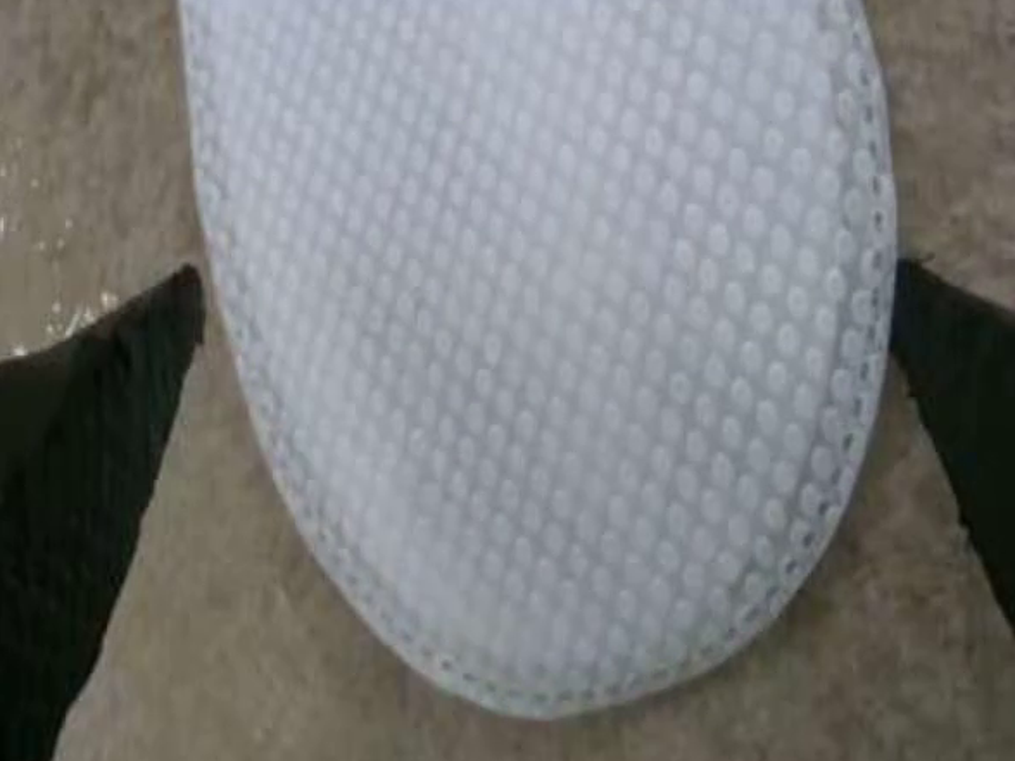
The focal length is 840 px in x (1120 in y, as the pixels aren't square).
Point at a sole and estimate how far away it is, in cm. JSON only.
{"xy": [532, 161], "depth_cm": 13.5}
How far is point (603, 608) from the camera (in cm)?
12.8
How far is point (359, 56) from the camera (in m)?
0.147
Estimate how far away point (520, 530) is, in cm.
13.3
